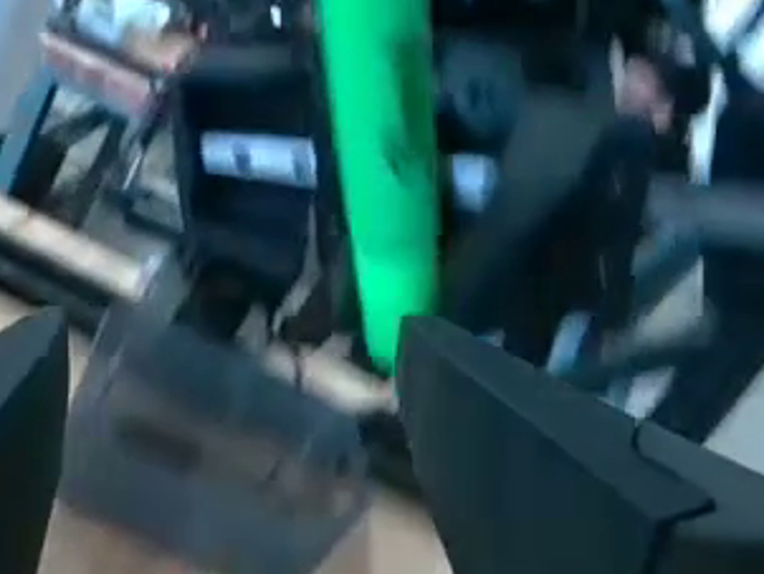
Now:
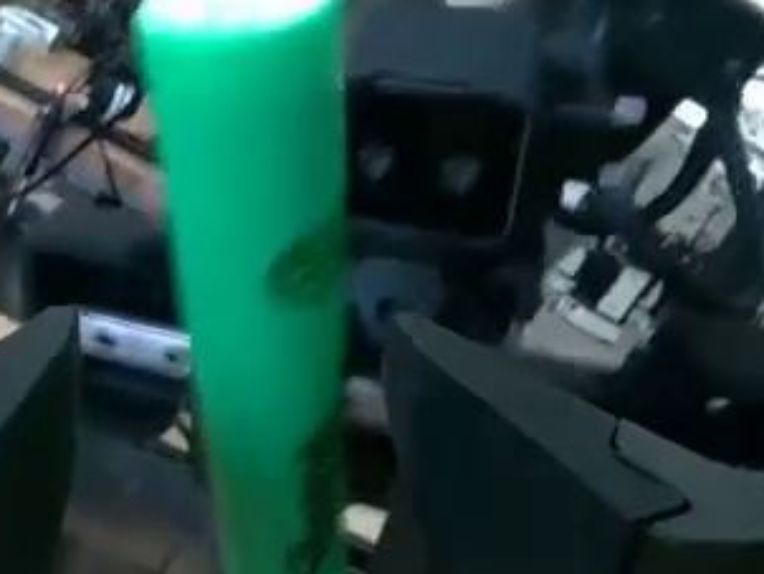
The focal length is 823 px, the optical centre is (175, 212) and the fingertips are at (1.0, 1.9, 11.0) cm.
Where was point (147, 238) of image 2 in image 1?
[278, 70]
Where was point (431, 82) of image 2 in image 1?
out of view
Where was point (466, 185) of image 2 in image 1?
out of view
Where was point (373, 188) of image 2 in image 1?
[464, 6]
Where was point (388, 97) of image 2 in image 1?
out of view
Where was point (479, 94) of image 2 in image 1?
out of view
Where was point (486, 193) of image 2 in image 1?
out of view
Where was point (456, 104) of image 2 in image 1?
out of view
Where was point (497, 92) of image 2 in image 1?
out of view
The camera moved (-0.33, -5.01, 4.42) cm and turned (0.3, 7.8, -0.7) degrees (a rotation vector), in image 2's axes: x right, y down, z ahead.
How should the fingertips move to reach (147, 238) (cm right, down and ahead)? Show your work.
In image 1: (278, 70)
Lens distortion: small
With the camera's turn undone = (278, 70) rotated by (-0.3, -7.8, 0.7) degrees = (167, 76)
Disparity in y = 76 - 238 = -162 px
Pixels from centre = 76 - 212 = -136 px
Depth = (focal length * move down - pixels from centre * move ahead) / disparity = (823 * (-5.01) - (-136) * 4.42) / (-162) = (-4123.23 - (-601.12)) / (-162) = -3522.11 / (-162) = 21.7 cm
Right of the camera = (x - centre x) * depth / focal length = (147 - 175) * 21.7 / 823 = -0.7 cm
Down from the camera = (y - centre y) * depth / focal length = (238 - 212) * 21.7 / 823 = 0.7 cm
Offset = (right, down, depth) - fingertips = (-0.7, 0.7, 21.7) - (1.0, 1.9, 11.0) = (-1.7, -1.2, 10.7) cm
Between the fingers? no
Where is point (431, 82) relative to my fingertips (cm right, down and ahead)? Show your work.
In image 1: out of view, so can't triangulate
Depth by eye ~ 17.1 cm
Right of the camera = (x - centre x) * depth / focal length = (431 - 175) * 17.1 / 823 = 5.3 cm
Down from the camera = (y - centre y) * depth / focal length = (82 - 212) * 17.1 / 823 = -2.7 cm
Offset = (right, down, depth) - fingertips = (5.3, -2.7, 17.1) - (1.0, 1.9, 11.0) = (4.3, -4.6, 6.1) cm
Between the fingers? no
